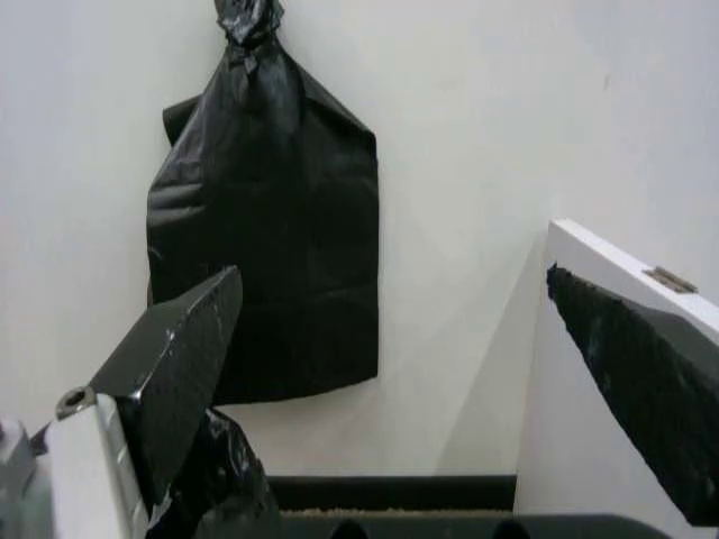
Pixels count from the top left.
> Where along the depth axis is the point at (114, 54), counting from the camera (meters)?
0.488 meters
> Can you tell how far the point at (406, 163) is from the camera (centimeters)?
53.8 centimeters
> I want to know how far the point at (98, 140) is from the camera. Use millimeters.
514 millimeters
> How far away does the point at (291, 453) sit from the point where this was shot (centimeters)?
64.4 centimeters
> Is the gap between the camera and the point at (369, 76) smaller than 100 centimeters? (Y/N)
Y
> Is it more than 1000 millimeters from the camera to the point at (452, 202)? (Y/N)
N
